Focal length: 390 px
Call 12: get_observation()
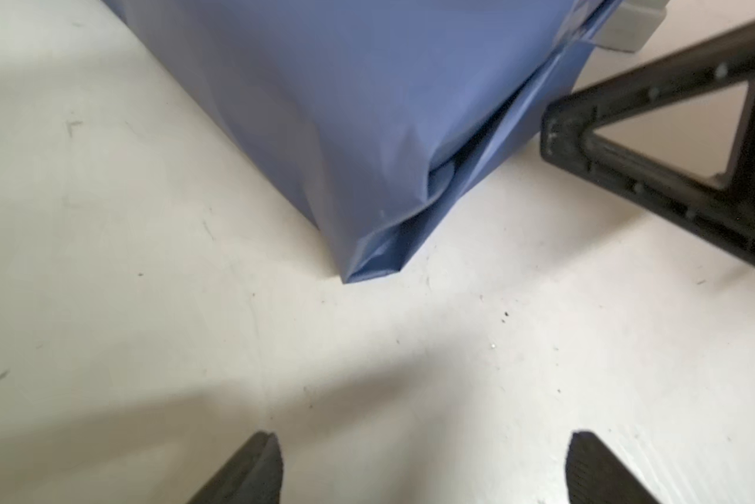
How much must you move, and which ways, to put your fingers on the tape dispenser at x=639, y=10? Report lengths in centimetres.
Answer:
12.1 cm to the right, then 9.2 cm up, then 18.2 cm forward
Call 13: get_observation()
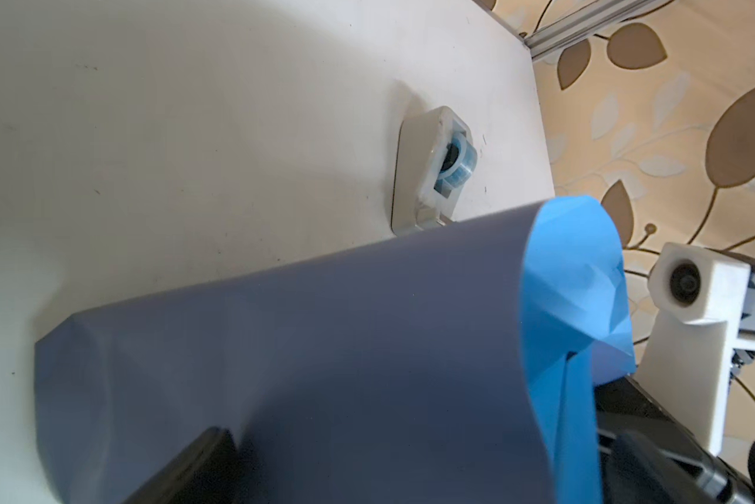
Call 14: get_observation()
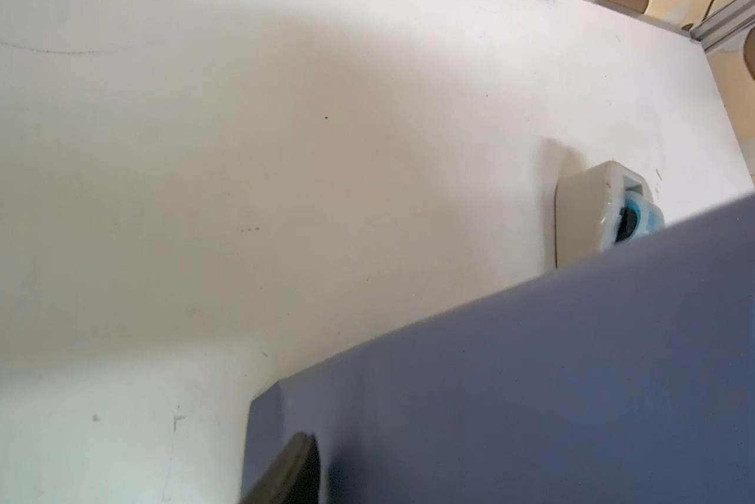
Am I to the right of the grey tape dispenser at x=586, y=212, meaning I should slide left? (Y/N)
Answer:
N
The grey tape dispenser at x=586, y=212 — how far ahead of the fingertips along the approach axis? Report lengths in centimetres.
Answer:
20.6 cm
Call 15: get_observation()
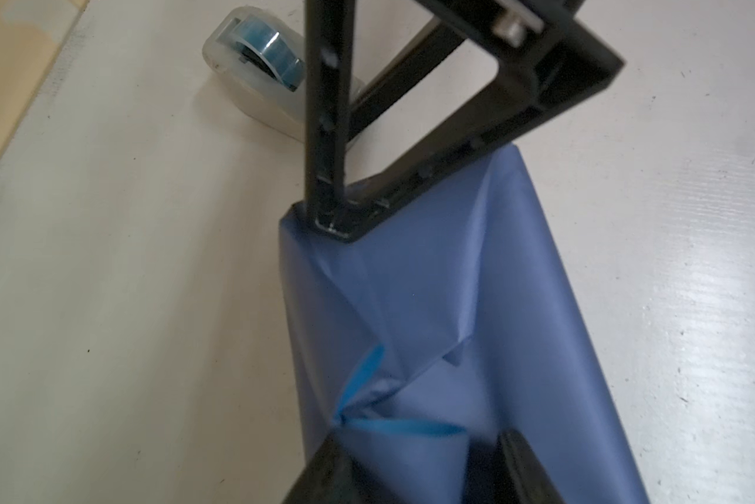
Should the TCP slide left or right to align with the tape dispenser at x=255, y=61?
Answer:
Left
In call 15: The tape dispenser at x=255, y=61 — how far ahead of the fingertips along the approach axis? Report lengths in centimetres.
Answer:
22.9 cm
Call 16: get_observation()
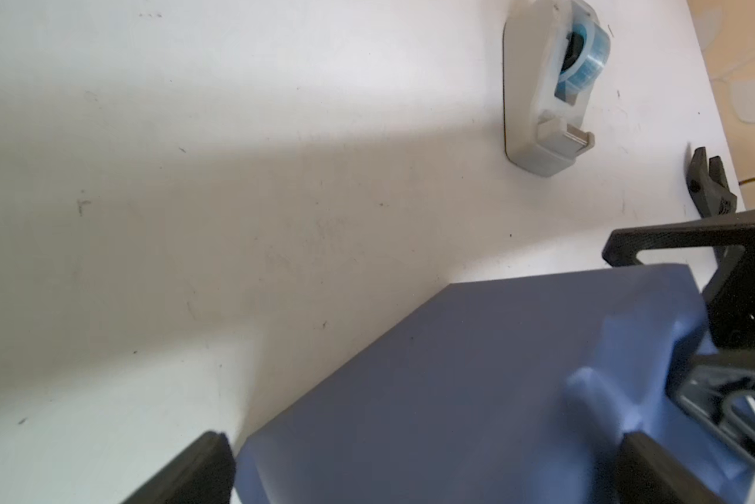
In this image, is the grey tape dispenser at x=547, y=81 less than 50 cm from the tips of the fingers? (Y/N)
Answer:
Y
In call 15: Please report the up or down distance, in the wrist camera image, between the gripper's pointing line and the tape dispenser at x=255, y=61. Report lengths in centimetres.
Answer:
6.4 cm up
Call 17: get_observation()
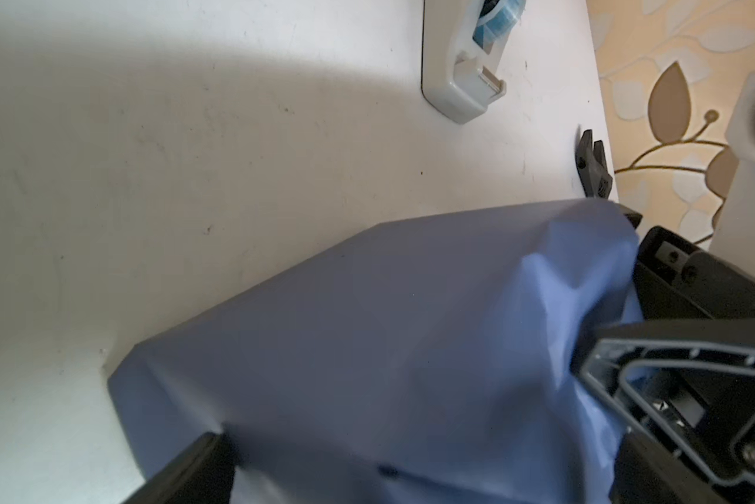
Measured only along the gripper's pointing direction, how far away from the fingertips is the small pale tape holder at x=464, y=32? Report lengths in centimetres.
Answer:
23.8 cm
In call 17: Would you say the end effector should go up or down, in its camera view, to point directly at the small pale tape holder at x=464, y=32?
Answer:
Up
